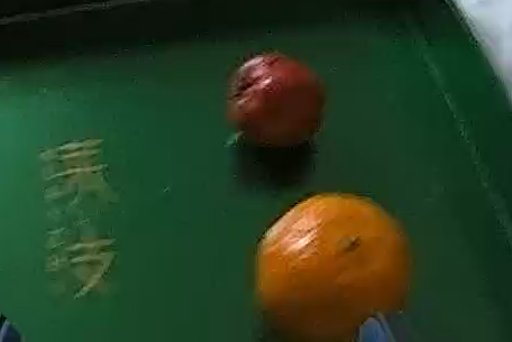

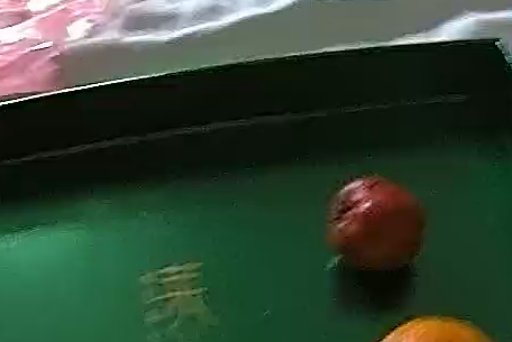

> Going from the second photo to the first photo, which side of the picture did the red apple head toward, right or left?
left
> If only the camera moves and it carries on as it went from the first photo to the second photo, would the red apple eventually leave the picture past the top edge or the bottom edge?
the bottom edge
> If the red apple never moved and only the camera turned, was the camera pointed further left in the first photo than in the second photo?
no
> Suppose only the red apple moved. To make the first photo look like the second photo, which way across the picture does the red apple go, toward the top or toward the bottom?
toward the bottom
